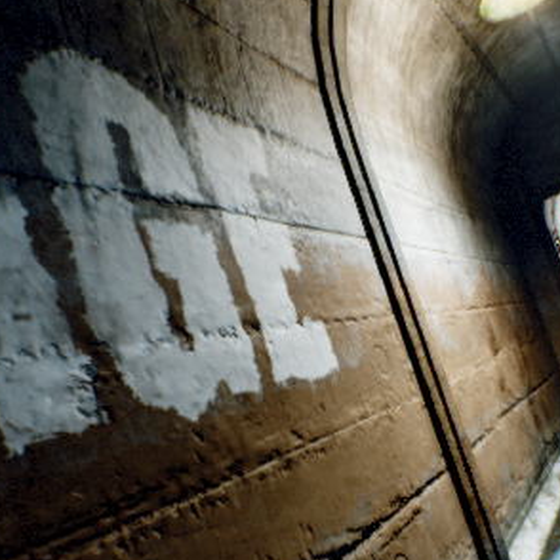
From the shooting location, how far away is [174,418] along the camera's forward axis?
1.25m

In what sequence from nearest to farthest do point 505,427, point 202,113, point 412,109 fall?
point 202,113 < point 505,427 < point 412,109

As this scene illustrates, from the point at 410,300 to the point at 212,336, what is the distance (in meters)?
1.26

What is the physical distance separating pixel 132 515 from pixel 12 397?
291mm

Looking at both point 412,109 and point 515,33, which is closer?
point 412,109

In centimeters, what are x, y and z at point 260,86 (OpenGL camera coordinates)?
(-5, 64, -220)

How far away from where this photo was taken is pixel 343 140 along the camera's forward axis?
260 cm

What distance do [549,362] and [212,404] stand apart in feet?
14.4

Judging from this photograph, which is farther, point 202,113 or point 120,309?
point 202,113

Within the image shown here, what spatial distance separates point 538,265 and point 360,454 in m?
4.29

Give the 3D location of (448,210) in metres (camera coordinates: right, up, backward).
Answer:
(1.09, 0.43, -3.86)

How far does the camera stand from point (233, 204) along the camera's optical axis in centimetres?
177

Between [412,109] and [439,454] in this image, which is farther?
[412,109]

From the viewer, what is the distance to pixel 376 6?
3.16 m

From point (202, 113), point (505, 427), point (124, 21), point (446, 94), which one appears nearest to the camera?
point (124, 21)

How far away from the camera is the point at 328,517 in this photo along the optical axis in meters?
1.54

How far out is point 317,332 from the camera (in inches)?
73.7

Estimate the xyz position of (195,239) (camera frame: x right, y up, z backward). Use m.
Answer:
(-0.20, 0.09, -1.56)

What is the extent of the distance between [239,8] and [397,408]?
58.3 inches

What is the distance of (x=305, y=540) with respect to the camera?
1.43 meters

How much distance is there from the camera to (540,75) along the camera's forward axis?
528 centimetres

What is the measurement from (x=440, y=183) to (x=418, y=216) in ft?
2.59

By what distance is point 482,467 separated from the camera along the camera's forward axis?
2648 millimetres
